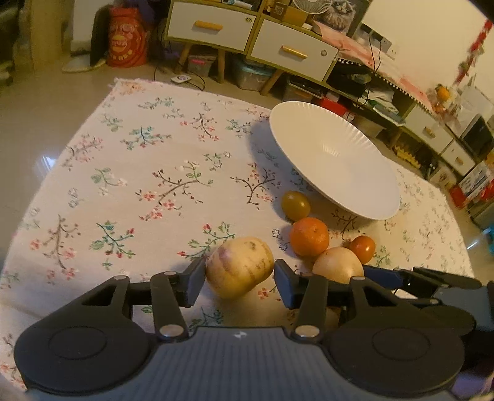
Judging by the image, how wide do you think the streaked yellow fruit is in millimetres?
A grasp on the streaked yellow fruit requires a jaw opening of about 44 millimeters.
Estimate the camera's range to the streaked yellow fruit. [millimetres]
In camera coordinates, the streaked yellow fruit has a depth of 131 millimeters.
